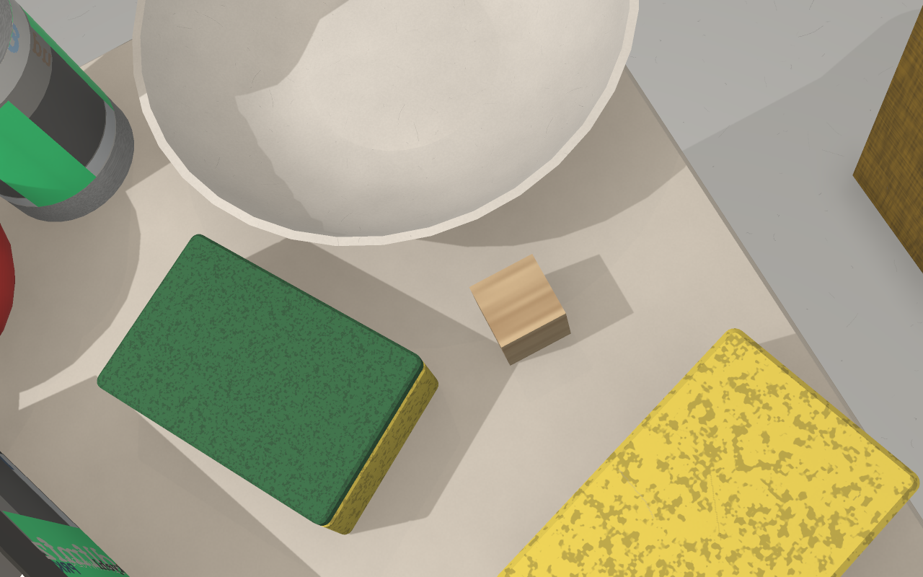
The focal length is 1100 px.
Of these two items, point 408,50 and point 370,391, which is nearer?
point 370,391

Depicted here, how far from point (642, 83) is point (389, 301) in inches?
32.24

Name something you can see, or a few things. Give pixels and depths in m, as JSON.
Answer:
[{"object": "sponge", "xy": [270, 383], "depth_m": 0.344}]

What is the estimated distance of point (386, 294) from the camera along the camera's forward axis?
382 millimetres

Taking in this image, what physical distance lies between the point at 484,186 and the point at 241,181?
83 millimetres

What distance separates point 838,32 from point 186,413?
95.8cm

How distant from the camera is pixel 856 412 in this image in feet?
3.287

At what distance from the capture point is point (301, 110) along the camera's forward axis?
1.332 ft

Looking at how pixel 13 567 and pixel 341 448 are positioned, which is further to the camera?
pixel 341 448

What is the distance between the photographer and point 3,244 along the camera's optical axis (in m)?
0.374

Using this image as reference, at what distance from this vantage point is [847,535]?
0.998ft

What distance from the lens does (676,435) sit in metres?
0.320

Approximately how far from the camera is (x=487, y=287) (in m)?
0.352

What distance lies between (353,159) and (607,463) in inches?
5.78

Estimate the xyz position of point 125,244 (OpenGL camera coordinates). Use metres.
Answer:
(-0.124, 0.016, -0.405)

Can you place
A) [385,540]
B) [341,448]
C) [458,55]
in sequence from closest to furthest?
1. [341,448]
2. [385,540]
3. [458,55]

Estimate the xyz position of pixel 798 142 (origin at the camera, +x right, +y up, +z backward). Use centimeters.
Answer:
(33.5, 14.5, -109.3)

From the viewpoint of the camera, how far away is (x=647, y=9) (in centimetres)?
116.8
